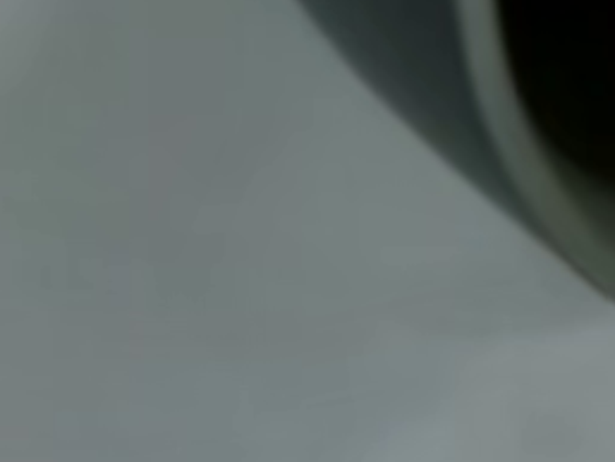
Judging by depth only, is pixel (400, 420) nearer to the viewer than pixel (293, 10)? nope
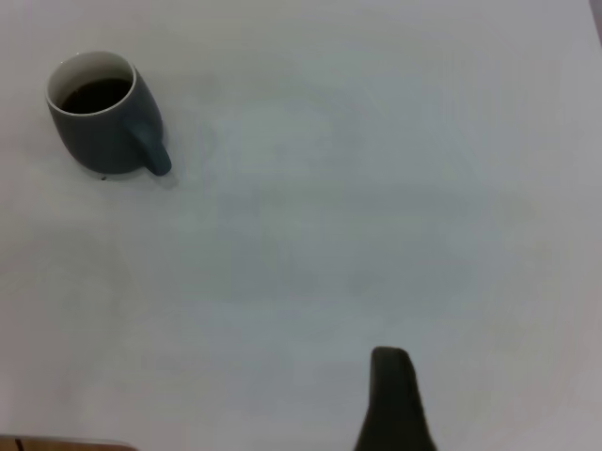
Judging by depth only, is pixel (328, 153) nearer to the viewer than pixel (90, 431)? nope
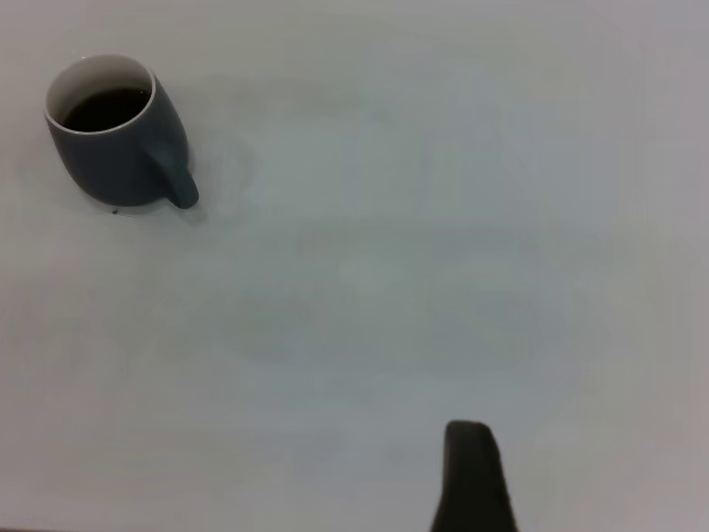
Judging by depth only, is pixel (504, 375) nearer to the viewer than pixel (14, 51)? yep
